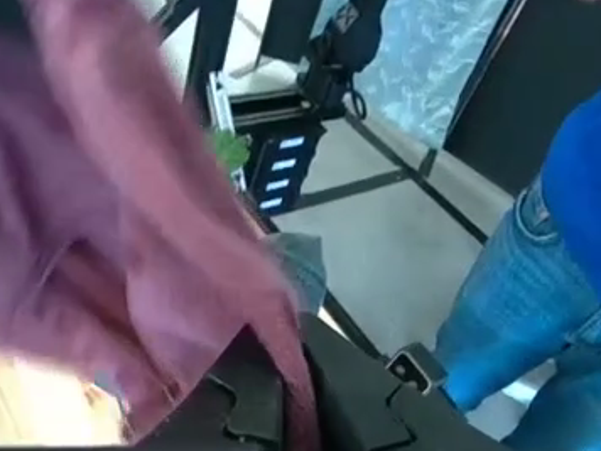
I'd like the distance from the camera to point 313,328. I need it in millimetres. about 97 mm
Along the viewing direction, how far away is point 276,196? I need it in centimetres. about 103.2 cm
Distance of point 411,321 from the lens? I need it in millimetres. about 1969 mm
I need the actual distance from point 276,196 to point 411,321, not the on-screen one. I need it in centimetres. about 110.6 cm
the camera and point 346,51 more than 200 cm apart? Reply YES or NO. NO
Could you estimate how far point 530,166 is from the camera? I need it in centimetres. about 256.9 cm
